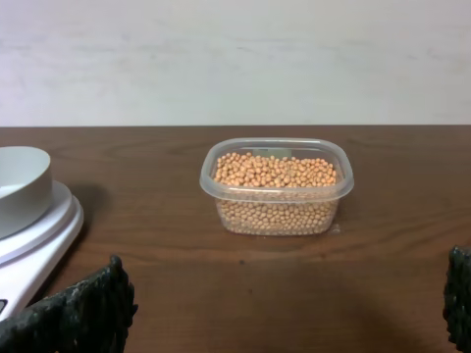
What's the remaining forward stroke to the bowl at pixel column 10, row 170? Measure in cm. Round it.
22 centimeters
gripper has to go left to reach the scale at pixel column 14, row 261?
yes
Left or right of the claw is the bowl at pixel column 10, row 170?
left
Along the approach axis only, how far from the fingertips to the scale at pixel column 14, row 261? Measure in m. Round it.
0.15 meters
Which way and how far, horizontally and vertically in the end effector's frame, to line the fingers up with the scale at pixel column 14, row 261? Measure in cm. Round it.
23 centimeters left, 11 centimeters down
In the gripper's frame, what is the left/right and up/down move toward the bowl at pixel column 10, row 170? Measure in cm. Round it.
28 centimeters left, 6 centimeters down
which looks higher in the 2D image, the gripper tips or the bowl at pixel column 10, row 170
the bowl at pixel column 10, row 170
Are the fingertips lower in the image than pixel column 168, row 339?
no
